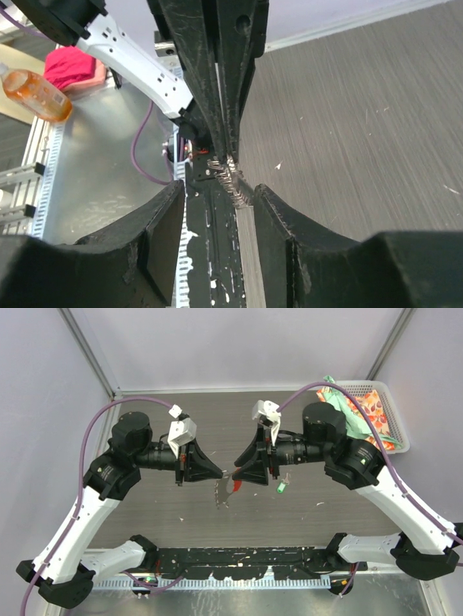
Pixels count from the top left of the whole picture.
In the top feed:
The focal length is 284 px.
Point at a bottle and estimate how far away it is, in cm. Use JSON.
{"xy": [35, 92], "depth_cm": 70.7}
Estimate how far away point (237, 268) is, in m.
0.509
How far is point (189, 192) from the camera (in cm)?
60.1
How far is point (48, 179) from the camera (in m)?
0.731
